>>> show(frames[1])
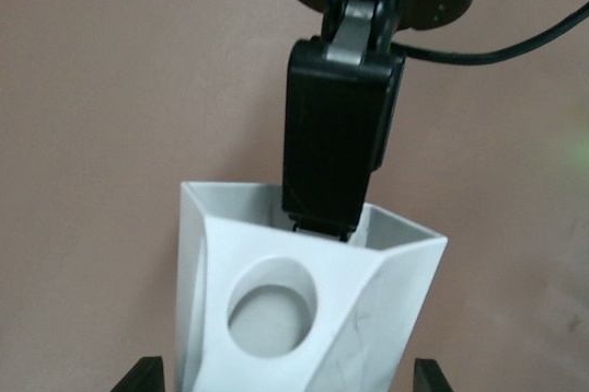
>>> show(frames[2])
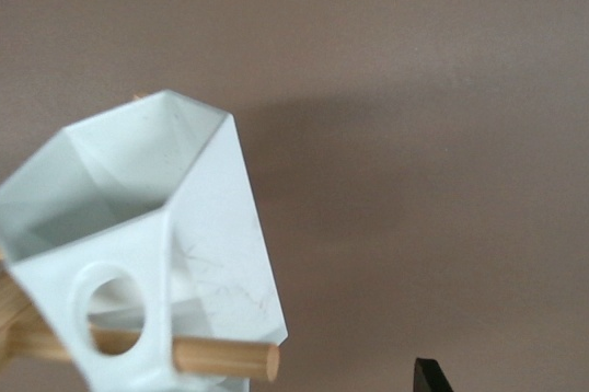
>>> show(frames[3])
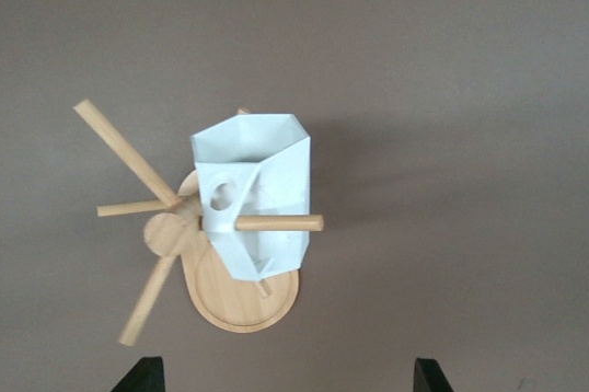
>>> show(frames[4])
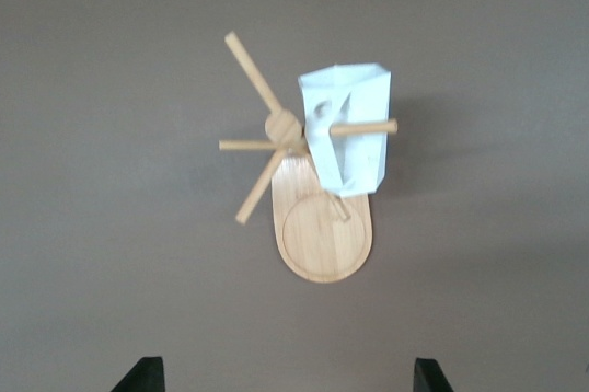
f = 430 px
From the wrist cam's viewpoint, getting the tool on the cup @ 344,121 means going up.
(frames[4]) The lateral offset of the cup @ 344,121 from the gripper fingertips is three centimetres to the right.
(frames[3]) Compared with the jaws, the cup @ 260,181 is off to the left.
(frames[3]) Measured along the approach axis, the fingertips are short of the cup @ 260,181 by ten centimetres.
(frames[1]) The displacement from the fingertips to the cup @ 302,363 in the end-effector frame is one centimetre to the right, two centimetres up and three centimetres back.
